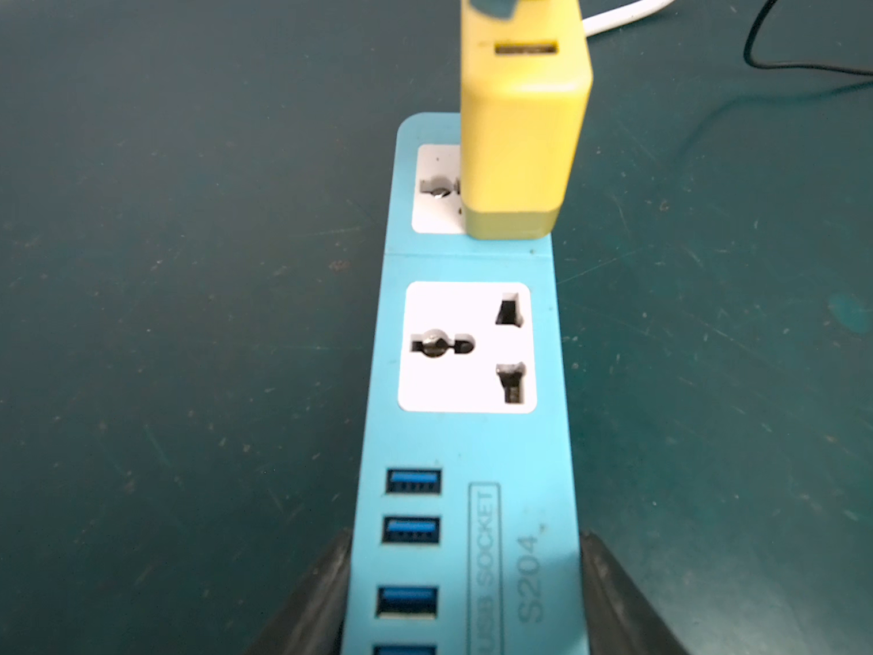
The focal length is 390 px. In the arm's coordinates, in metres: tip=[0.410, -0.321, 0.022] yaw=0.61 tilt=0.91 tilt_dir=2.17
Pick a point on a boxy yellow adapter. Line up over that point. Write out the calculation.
Boxy yellow adapter: pixel (519, 131)
Where the gripper would land: (467, 557)
Gap right in the picture ≈ 0.011 m
Gap up in the picture ≈ 0.077 m
Picture right, in the arm's axes = (cos(yaw), sin(yaw)) = (cos(0.61), sin(0.61)) = (0.820, 0.573)
Picture up, in the arm's axes = (-sin(yaw), cos(yaw)) = (-0.573, 0.820)
Move = gap right * picture right + gap up * picture up = 0.011 * (0.820, 0.573) + 0.077 * (-0.573, 0.820) = (-0.035, 0.069) m
Target = tip + move = (0.410, -0.321) + (-0.035, 0.069) = (0.375, -0.252) m
Length of the move = sqrt((-0.035)^2 + 0.069^2) = 0.077 m
Lined up to begin with (within 0.02 m)? 0.077 >= 0.02, so no
